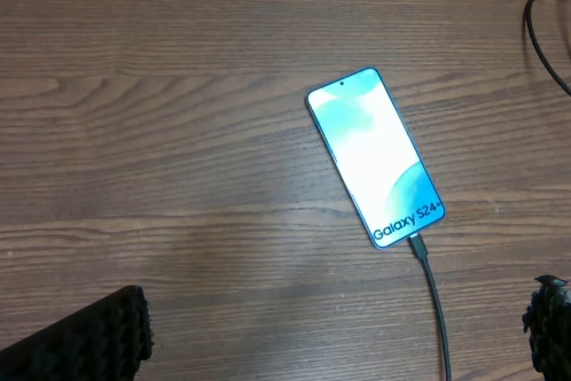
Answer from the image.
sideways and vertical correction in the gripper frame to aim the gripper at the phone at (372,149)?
Right: 4.0 cm; down: 5.7 cm.
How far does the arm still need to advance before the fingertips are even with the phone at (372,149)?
24.7 cm.
